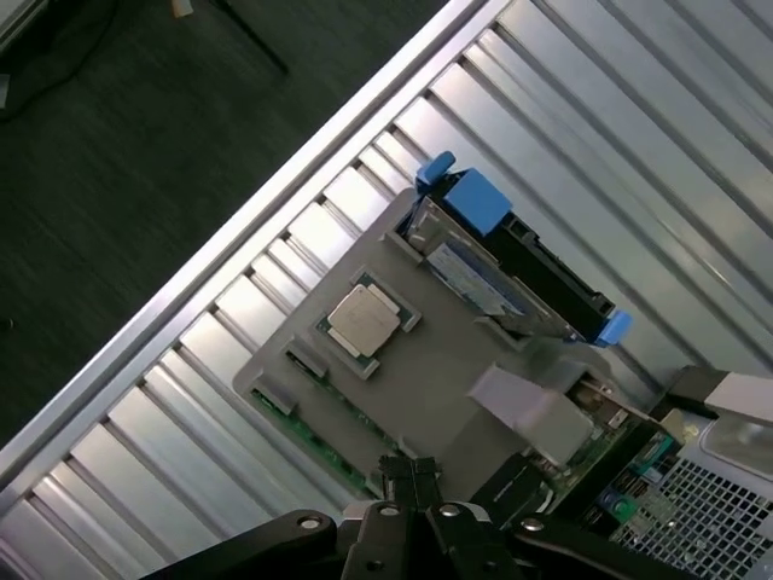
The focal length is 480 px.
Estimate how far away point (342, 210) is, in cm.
37.4
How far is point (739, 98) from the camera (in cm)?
38.7
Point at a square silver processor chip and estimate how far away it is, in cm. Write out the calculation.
Pixel: (364, 319)
Opposite edges: (343, 299), (384, 341)
Size in pixels = sqrt((384 - 343)**2 + (341 - 299)**2) = 59 px
True size ~ 4.3 cm
Depth = focal length * true size / size in pixels = 480 * 4.3 / 59 = 35.0 cm
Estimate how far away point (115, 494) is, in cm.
36.2
